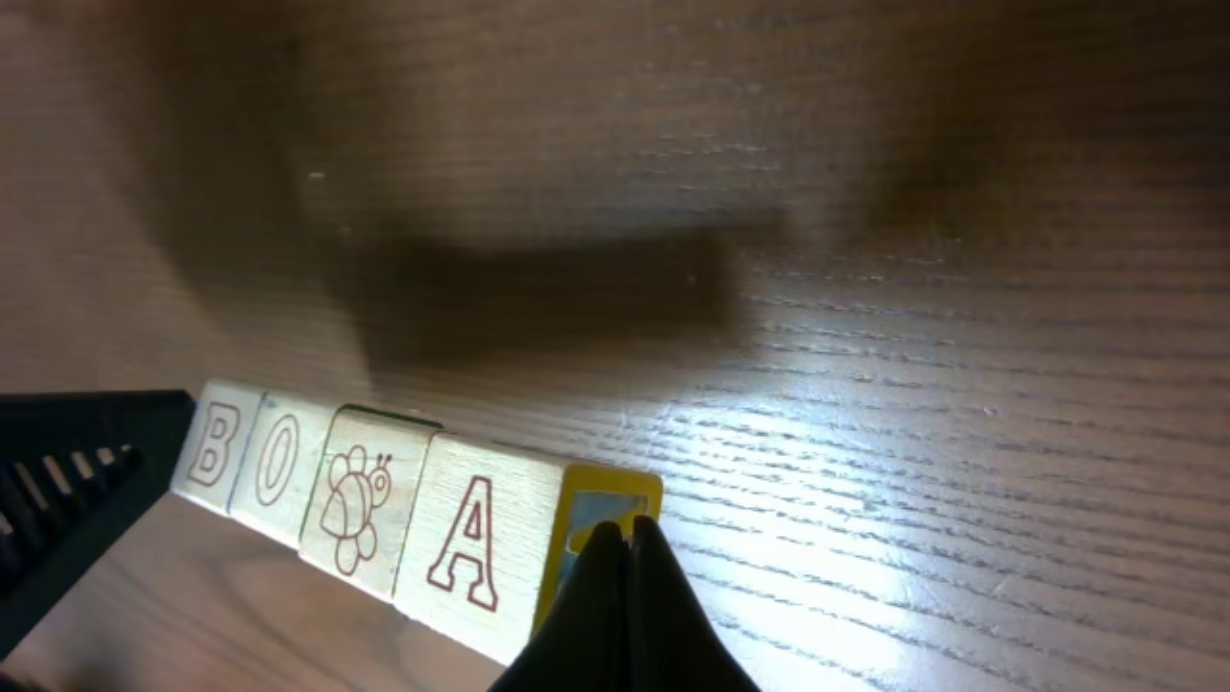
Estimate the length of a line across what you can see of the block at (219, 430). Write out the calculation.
True span: about 2.9 cm
Endpoints: (197, 502), (234, 383)
Span in the image = sqrt((234 - 197)^2 + (502 - 383)^2) = 125 px
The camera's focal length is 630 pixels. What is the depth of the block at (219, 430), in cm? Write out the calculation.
Distance from the camera = focal length * true span / span in the image = 630 * 2.9 / 125 = 14.6 cm
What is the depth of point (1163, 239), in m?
0.104
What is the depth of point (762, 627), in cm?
15.8
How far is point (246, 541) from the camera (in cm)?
25.1
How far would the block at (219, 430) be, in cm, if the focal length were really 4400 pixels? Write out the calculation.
Distance from the camera = focal length * true span / span in the image = 4400 * 2.9 / 125 = 102.1 cm
